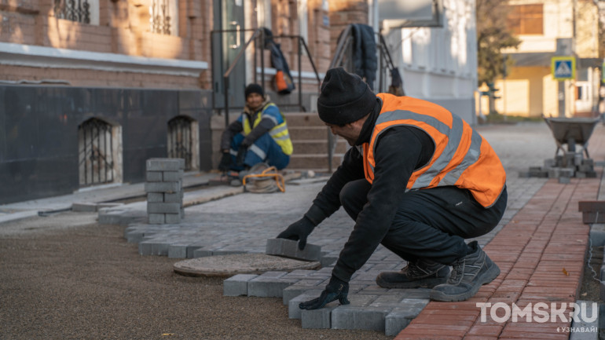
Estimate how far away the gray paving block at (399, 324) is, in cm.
462.5
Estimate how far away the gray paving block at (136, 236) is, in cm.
806.2
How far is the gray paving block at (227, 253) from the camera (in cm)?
698.0
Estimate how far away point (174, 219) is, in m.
8.750
